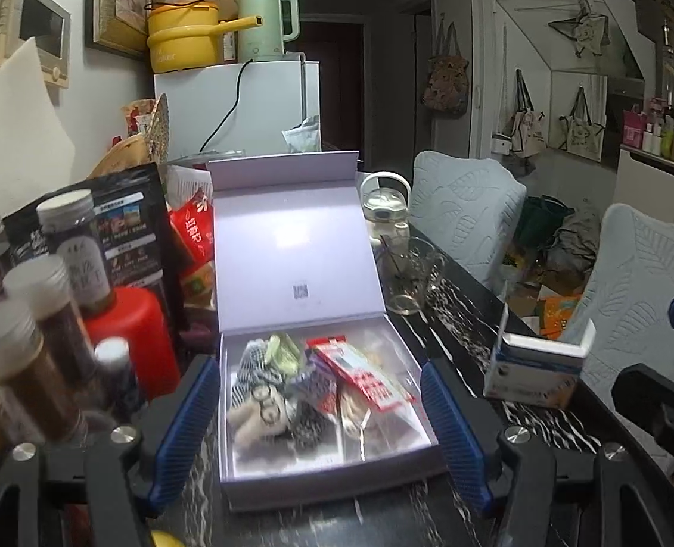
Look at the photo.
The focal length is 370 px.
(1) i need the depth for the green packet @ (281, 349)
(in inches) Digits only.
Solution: 17.1
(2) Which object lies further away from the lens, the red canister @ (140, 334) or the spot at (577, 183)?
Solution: spot at (577, 183)
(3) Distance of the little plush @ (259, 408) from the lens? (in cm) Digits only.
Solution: 33.2
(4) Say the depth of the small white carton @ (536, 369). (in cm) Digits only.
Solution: 38.1
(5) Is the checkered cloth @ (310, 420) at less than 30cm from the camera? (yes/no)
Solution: no
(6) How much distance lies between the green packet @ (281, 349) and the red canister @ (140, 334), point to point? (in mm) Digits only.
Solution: 174
